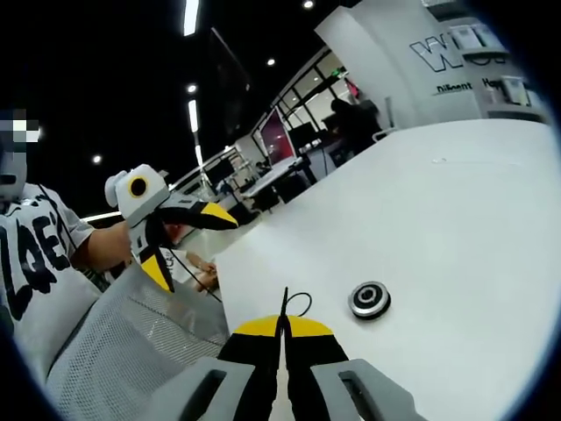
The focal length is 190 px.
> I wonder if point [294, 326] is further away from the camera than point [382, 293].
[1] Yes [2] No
[2]
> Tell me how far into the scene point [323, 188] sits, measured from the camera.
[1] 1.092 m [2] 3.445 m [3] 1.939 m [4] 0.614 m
[4]
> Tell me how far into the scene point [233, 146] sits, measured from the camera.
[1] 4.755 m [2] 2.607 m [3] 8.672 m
[1]
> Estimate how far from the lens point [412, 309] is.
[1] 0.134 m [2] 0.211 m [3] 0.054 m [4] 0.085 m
[1]
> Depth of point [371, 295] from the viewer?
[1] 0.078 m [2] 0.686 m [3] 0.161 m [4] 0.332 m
[3]
